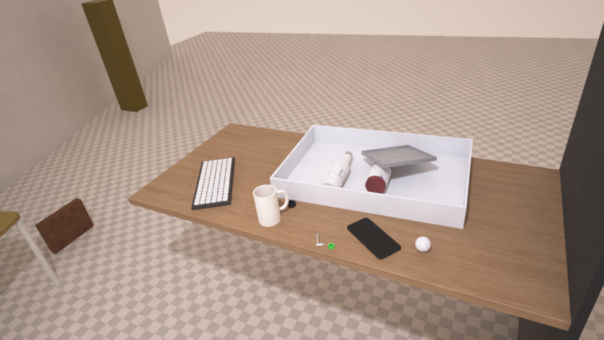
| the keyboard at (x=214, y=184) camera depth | 138.3cm |
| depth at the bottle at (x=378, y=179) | 122.5cm |
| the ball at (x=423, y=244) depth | 101.1cm |
